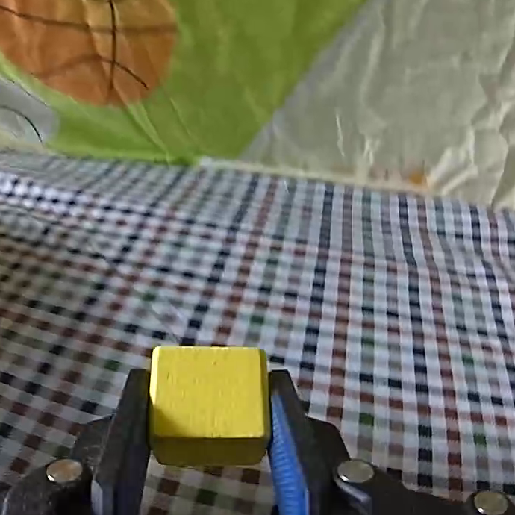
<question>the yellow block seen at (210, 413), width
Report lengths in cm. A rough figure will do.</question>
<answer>That'd be about 3 centimetres.</answer>
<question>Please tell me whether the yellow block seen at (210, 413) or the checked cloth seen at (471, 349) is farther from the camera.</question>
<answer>The checked cloth is deeper.</answer>
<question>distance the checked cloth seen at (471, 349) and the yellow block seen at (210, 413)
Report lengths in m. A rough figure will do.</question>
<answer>About 0.17 metres, straight-line.</answer>
